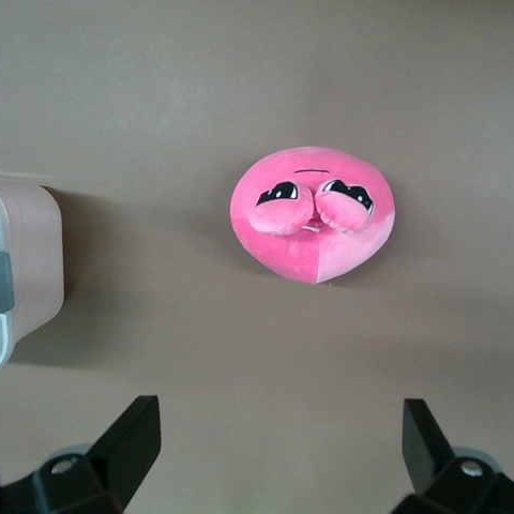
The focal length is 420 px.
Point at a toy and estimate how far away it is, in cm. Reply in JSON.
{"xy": [312, 208], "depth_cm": 37.1}
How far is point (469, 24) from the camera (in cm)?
49.6
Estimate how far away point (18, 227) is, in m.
0.440
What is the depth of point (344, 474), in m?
0.615
